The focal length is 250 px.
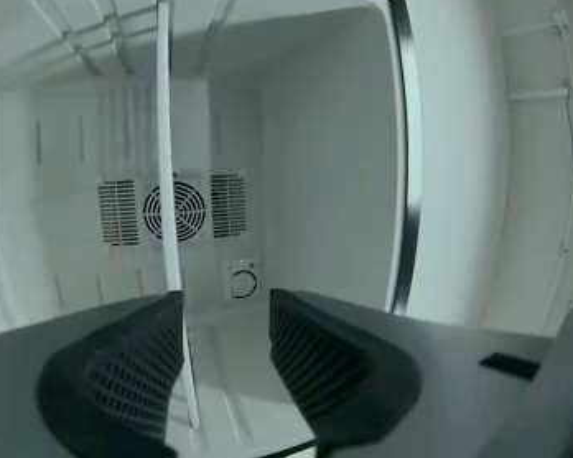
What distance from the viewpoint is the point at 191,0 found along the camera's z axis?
0.111m

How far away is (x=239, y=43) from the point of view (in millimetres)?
184

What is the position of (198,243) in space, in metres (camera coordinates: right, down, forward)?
(-0.119, 0.022, 0.330)

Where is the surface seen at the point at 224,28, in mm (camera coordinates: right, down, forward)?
(-44, -160, 155)

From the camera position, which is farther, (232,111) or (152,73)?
(232,111)

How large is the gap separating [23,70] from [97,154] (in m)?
0.134

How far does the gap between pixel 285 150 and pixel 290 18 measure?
0.512 ft

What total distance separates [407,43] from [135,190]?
0.327 m

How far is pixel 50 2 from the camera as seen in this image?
0.219 feet

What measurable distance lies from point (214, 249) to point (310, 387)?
0.915ft

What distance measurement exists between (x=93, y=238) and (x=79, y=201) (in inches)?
2.05

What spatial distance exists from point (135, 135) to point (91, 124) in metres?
0.061

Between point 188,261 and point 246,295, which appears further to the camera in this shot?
point 246,295

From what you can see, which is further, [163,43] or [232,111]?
[232,111]

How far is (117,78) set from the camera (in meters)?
0.216

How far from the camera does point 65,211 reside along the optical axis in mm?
245

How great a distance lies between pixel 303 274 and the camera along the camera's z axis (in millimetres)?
306

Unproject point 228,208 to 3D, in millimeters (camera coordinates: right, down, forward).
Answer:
(-79, -27, 336)

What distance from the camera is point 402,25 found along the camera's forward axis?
15.0cm

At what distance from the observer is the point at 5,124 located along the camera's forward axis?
172 mm

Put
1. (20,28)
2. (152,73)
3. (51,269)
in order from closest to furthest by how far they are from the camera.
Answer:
(20,28)
(152,73)
(51,269)

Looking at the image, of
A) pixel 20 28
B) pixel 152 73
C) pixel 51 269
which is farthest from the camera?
pixel 51 269

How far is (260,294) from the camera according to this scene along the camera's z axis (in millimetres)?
402
